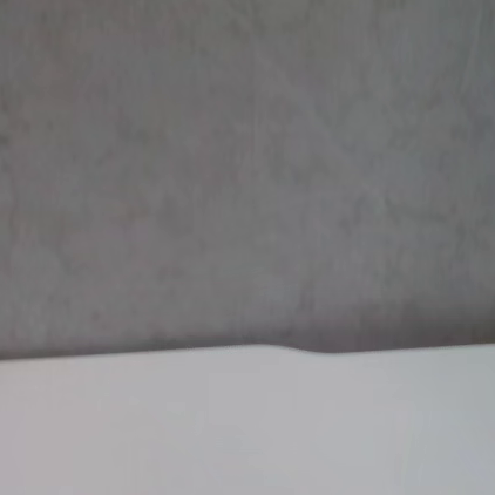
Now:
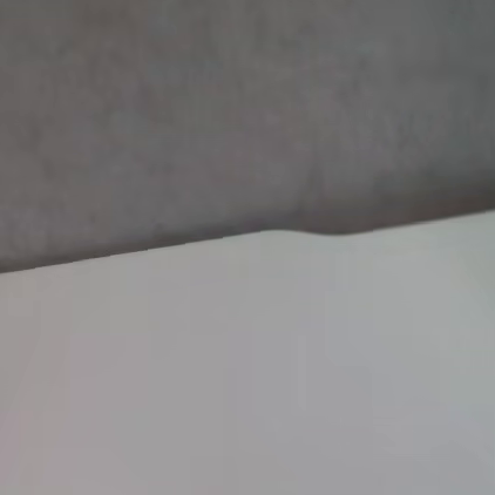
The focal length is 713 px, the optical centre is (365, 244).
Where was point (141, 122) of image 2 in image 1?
[159, 230]
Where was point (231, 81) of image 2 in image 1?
[245, 202]
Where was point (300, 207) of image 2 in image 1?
[291, 323]
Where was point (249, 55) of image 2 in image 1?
[264, 181]
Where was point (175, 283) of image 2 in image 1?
[169, 379]
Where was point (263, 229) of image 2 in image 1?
[253, 342]
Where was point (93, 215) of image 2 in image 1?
[97, 313]
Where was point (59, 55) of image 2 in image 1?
[98, 164]
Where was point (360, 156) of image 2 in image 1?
[351, 281]
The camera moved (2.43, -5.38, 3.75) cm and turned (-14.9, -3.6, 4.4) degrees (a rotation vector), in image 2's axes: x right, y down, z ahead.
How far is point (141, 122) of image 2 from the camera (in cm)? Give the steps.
In image 1: (159, 230)
Lens distortion: small
Corrected for the turn = (159, 230) rotated by (14.9, 3.6, -4.4) degrees = (193, 56)
Shift in y = 56 - 122 = -66 px
Pixels from centre = 56 - 244 = -188 px
Depth = (focal length · move down - pixels from centre · move ahead) / shift = (713 · (-5.38) - (-188) · 3.75) / (-66) = (-3835.94 - (-705)) / (-66) = -3130.94 / (-66) = 47.4 cm
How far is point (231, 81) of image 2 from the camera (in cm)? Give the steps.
In image 1: (245, 202)
Lens distortion: small
Corrected for the turn = (245, 202) rotated by (14.9, 3.6, -4.4) degrees = (276, 18)
Shift in y = 18 - 81 = -63 px
Pixels from centre = 18 - 244 = -226 px
Depth = (focal length · move down - pixels from centre · move ahead) / shift = (713 · (-5.38) - (-226) · 3.75) / (-63) = (-3835.94 - (-847.5)) / (-63) = -2988.44 / (-63) = 47.4 cm
